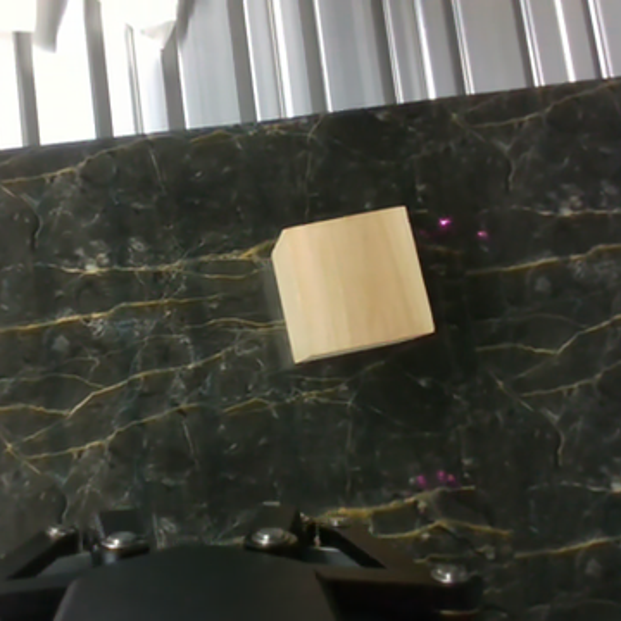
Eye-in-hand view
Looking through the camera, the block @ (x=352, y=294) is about 36 cm away.
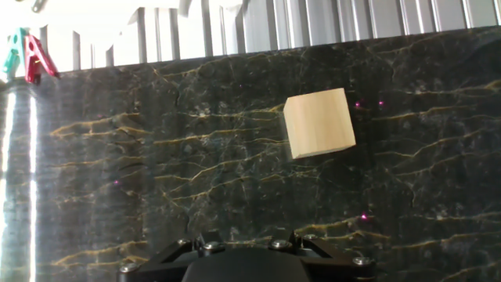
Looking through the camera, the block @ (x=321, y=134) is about 36 cm away.
